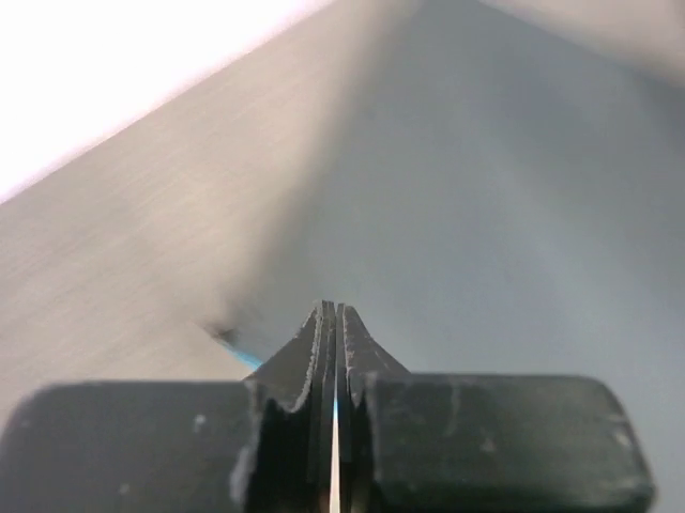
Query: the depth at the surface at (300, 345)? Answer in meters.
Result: It's 0.100 meters away.
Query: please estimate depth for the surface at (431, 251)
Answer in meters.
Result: About 0.299 meters from the camera.
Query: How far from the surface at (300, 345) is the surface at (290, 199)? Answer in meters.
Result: Best guess: 0.239 meters.
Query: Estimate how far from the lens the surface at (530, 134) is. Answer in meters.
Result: That's 0.308 meters.
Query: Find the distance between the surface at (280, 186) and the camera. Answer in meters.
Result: Depth: 0.329 meters.
